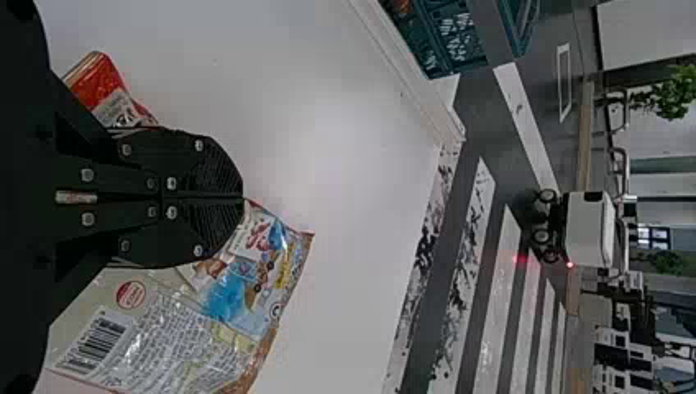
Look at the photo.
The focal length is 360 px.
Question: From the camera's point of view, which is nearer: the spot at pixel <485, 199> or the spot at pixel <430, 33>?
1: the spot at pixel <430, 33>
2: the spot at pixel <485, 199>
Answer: 1: the spot at pixel <430, 33>

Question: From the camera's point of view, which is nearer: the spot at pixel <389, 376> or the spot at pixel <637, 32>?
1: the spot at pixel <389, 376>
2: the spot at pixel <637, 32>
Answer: 1: the spot at pixel <389, 376>

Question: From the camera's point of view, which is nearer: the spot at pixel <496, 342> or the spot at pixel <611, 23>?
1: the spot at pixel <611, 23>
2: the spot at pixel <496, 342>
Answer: 2: the spot at pixel <496, 342>

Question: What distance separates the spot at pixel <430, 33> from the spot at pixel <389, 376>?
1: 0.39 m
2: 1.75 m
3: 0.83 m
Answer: 2: 1.75 m

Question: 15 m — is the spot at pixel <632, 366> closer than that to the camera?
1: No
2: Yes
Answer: 2: Yes

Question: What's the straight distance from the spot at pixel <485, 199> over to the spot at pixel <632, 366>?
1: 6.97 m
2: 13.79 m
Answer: 1: 6.97 m

